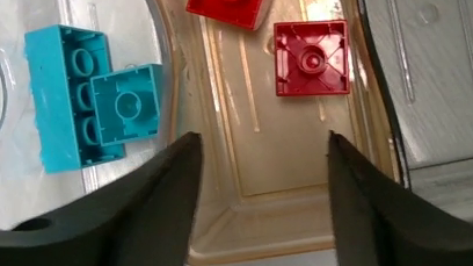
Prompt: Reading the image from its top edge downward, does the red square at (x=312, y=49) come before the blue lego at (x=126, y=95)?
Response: Yes.

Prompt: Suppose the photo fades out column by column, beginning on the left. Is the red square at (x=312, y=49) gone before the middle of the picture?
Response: No.

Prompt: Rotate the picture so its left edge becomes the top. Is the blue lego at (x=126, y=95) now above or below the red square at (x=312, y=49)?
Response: Above.

